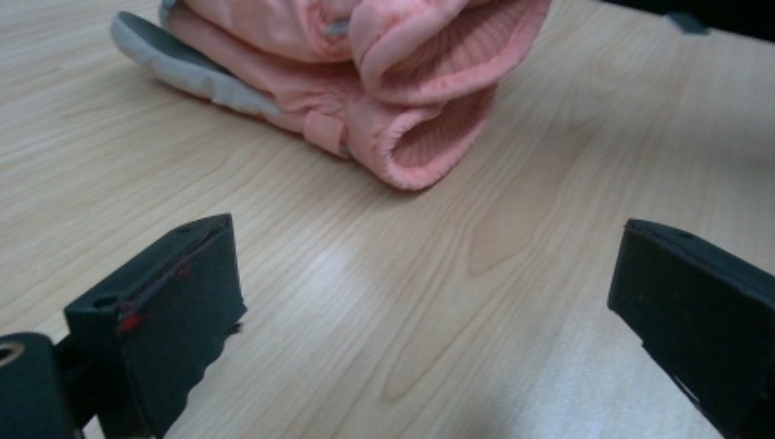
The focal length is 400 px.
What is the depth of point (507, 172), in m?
0.200
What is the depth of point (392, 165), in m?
0.171
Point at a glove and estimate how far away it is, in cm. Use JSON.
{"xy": [335, 108], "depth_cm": 18.5}
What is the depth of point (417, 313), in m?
0.143
